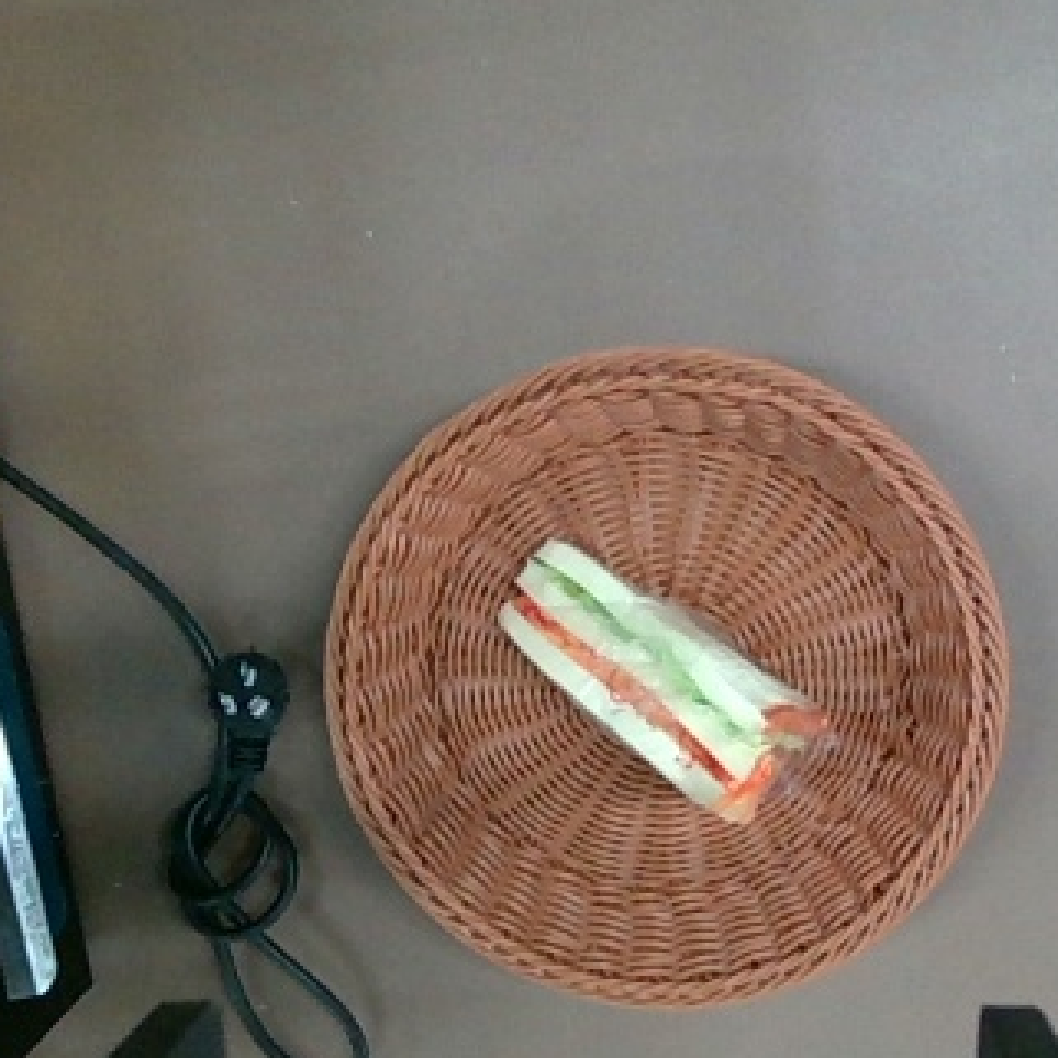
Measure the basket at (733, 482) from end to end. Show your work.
Actual size ≈ 28.9 cm
Endpoints: (327, 677), (1006, 677)
Size in pixels = 1006 − 327 = 679 px
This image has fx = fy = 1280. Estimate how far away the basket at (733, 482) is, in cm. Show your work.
Distance from the camera = focal length × actual size ÷ size in pixels = 1280 × 28.9 ÷ 679 = 54.5 cm
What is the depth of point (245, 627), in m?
0.599
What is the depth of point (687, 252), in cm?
56.4
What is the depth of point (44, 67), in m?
0.547
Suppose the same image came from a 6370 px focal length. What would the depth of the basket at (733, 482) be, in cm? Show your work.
Distance from the camera = focal length × actual size ÷ size in pixels = 6370 × 28.9 ÷ 679 = 271.1 cm
